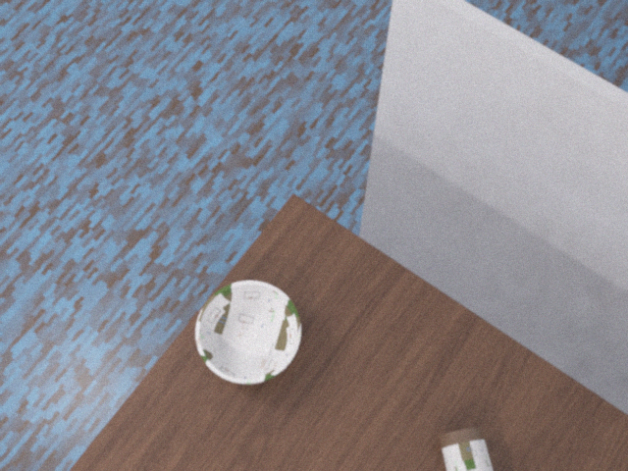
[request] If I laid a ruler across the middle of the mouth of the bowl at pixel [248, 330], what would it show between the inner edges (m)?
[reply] 0.122
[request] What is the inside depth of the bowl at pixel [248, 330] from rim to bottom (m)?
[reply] 0.039
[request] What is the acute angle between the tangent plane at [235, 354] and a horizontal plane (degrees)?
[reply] 0
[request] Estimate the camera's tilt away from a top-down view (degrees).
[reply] 22
